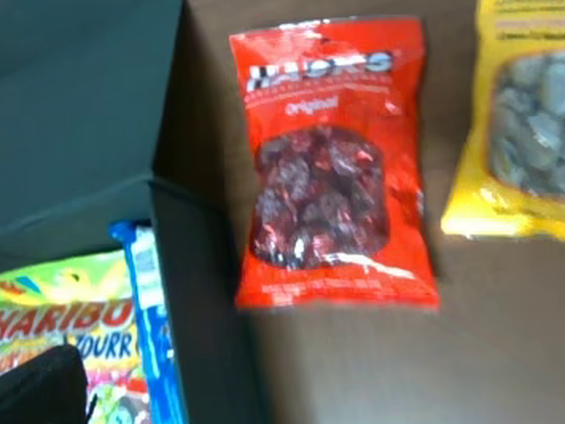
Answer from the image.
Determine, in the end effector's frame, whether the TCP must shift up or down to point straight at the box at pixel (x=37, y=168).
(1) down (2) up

(1)

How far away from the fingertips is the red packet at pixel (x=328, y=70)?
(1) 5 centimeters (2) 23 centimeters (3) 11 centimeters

(2)

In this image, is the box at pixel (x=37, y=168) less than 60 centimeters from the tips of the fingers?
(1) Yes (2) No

(1)

